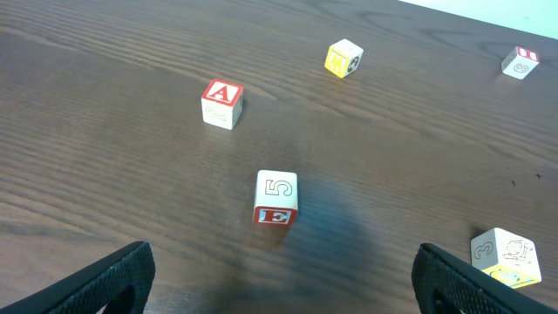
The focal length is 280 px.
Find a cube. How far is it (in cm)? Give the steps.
Pixel: (222, 104)
Opposite edges: (215, 125), (228, 82)
Apparent span = sqrt((228 - 215)**2 + (125 - 82)**2) = 45 px
True span ~ 4.2 cm
Distance = focal length * true span / apparent span = 280 * 4.2 / 45 = 26.1 cm
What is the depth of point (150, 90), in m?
0.287
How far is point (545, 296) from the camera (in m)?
0.220
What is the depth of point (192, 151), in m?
0.250
